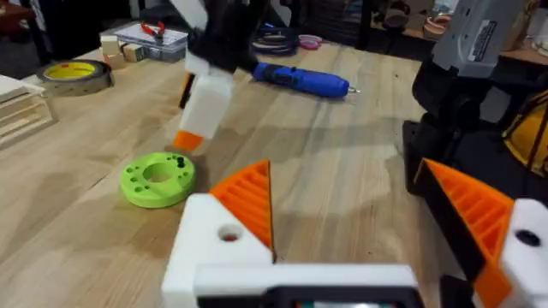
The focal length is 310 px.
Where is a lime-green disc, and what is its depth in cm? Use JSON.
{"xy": [158, 175], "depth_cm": 40.1}
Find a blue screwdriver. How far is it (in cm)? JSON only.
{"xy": [324, 85], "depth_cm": 60.5}
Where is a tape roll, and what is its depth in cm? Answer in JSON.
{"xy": [77, 77], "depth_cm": 54.3}
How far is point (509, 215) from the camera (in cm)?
14.9
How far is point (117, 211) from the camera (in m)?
0.354
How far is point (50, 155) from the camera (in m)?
0.419
